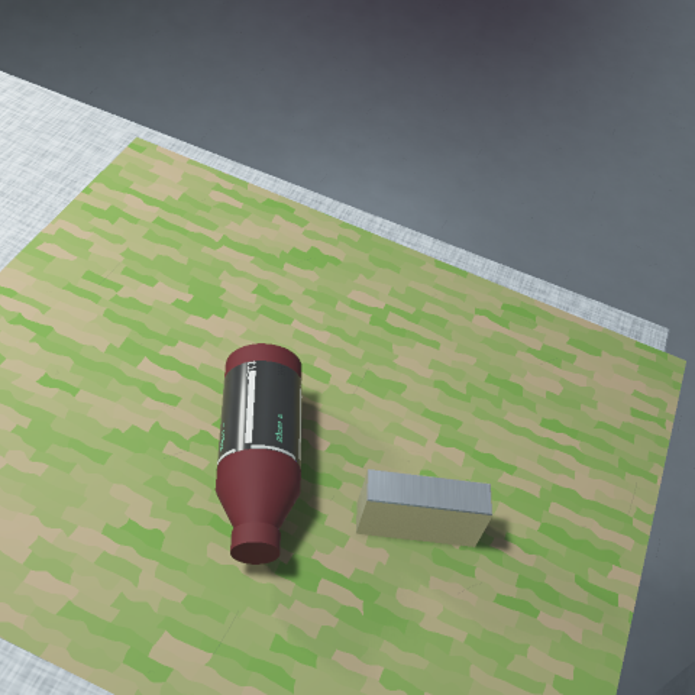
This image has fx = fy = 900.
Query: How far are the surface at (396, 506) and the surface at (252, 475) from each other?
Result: ~9.1 centimeters.
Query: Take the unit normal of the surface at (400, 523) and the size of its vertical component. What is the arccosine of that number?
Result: ~90 degrees.
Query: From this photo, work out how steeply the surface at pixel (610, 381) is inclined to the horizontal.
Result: ~0 degrees.
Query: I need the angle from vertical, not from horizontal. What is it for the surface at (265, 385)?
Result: ~89 degrees.
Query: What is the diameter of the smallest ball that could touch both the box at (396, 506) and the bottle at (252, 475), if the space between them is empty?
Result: ~4.0 centimeters.
